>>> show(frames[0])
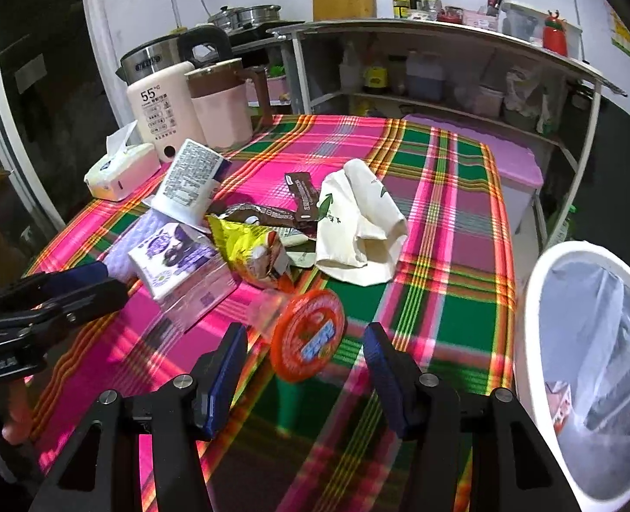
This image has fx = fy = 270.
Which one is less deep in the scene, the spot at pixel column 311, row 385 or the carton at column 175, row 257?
spot at pixel column 311, row 385
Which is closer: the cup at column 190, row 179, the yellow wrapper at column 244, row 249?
yellow wrapper
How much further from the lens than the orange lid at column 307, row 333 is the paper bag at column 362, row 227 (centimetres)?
4.6
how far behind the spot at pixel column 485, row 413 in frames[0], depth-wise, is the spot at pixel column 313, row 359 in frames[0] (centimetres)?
6.4
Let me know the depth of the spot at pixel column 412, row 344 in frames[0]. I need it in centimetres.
13.6
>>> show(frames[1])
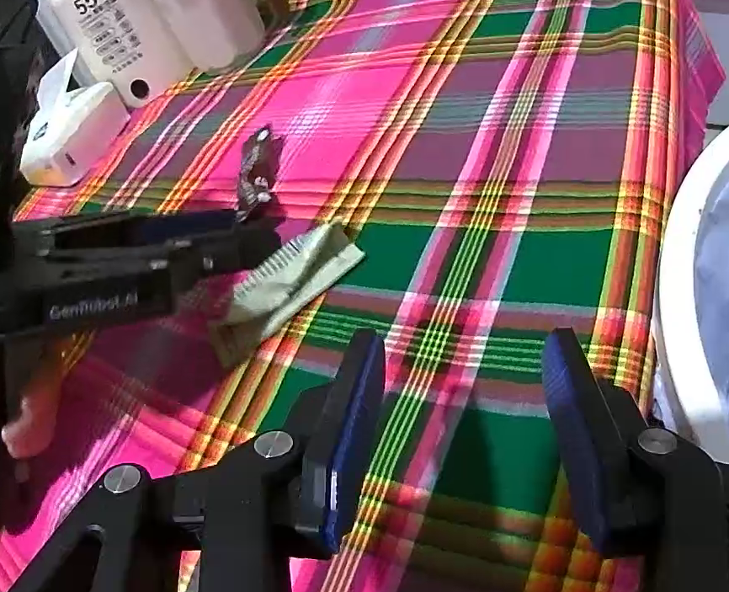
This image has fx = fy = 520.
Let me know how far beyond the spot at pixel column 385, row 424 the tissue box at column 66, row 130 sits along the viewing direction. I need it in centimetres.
22.8
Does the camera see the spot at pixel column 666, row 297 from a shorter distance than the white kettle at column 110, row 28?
Yes.
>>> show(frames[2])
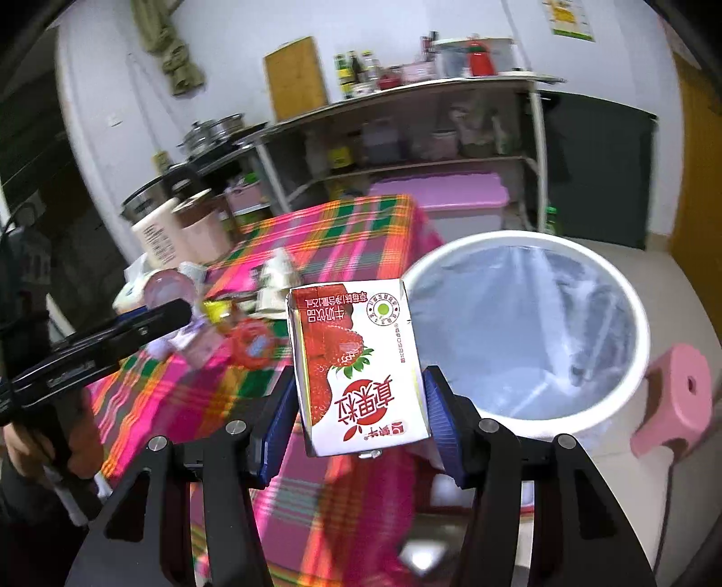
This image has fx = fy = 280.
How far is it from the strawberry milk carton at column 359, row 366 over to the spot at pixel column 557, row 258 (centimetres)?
28.4
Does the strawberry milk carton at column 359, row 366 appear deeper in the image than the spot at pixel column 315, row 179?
No.
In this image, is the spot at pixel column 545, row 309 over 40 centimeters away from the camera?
No.
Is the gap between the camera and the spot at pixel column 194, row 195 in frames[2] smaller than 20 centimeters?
No.
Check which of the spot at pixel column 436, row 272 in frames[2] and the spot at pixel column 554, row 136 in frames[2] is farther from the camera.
spot at pixel column 554, row 136 in frames[2]
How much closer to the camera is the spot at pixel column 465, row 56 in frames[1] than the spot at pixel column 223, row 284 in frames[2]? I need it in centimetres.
11.6
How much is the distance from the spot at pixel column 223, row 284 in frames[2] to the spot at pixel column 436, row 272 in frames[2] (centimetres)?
32.4
